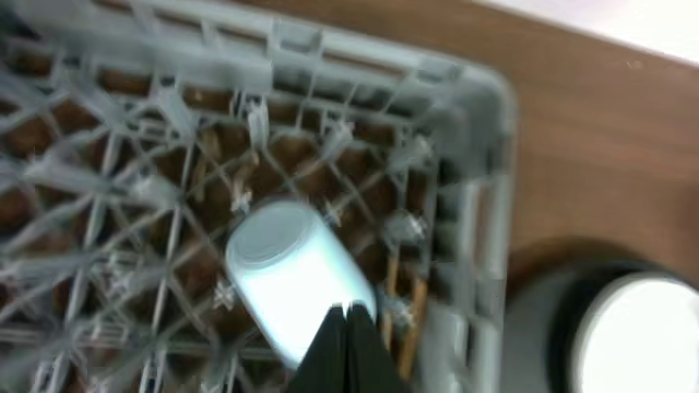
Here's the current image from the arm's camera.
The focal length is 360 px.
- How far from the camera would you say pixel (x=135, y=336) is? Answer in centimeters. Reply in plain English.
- Somewhere near 25.2 cm.
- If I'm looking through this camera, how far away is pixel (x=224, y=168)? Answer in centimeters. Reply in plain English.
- The camera is 27.8 cm from pixel (x=224, y=168).
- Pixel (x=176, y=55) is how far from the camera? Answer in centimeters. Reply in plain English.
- 25.8 cm, roughly.
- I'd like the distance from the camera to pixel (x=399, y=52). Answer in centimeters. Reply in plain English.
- Estimated at 23.3 cm.
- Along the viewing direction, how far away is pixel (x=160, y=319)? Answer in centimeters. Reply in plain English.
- Close to 25.7 cm.
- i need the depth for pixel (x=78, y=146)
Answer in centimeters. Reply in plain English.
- Maybe 26.3 cm.
